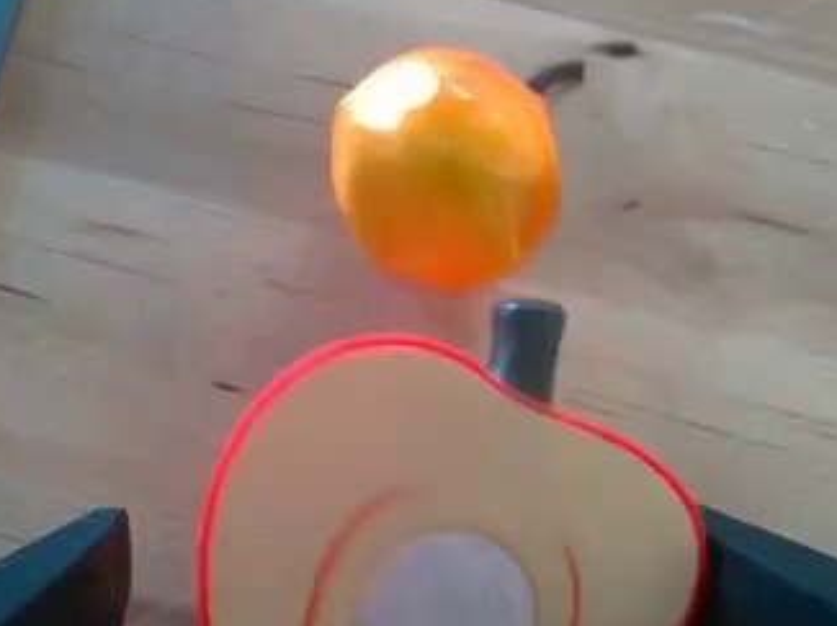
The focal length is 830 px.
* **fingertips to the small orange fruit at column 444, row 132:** 5.1 cm.
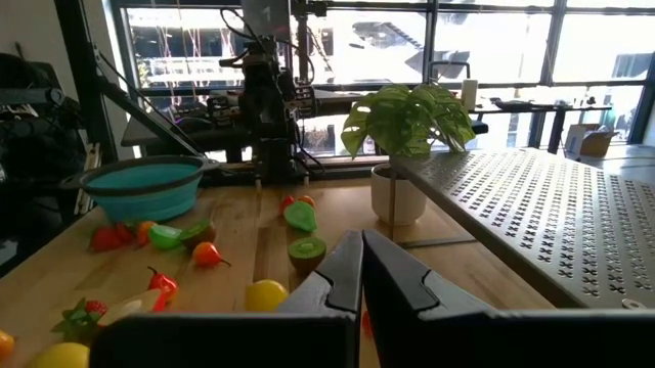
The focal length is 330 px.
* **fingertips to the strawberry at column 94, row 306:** 34.8 cm.
